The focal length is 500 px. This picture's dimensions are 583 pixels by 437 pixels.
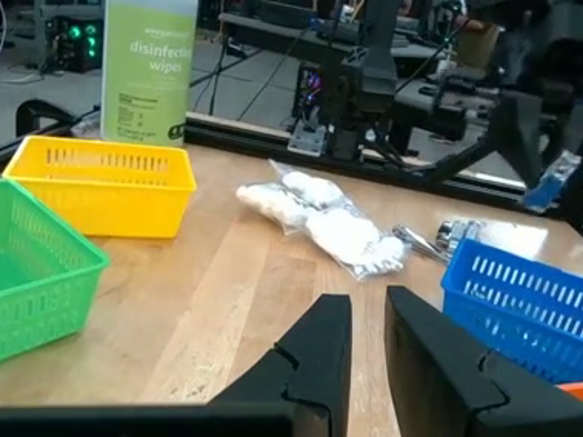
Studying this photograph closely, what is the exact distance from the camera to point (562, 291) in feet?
1.396

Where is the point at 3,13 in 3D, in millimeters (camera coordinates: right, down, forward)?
(-1938, -1390, 3446)

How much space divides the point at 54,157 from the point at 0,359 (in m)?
0.260

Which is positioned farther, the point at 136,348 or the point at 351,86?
the point at 351,86

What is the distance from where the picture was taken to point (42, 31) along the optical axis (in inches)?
136.64

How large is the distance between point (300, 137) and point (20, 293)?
1.829 feet

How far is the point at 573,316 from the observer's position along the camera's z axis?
1.390 ft

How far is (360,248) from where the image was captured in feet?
1.645

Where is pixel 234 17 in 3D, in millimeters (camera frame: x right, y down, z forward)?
(-140, -503, 1253)

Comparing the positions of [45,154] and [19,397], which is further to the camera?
[45,154]

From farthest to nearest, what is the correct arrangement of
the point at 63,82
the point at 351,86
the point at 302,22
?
1. the point at 63,82
2. the point at 302,22
3. the point at 351,86

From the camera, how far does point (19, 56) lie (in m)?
3.766

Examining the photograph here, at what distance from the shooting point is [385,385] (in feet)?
1.136

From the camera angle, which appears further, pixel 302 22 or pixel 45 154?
pixel 302 22

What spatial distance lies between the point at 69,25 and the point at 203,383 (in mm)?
3854

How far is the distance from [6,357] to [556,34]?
45.1 centimetres

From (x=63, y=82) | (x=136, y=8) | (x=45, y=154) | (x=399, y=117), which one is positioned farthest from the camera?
(x=63, y=82)

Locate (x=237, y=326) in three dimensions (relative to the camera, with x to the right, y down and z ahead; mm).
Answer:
(-40, 82, 380)

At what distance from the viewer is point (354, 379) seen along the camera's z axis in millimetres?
346

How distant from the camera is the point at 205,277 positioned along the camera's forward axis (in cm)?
43.3

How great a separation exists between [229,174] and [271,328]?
0.320 m

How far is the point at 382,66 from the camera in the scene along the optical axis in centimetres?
68.6

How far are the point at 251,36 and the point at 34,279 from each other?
1002 mm
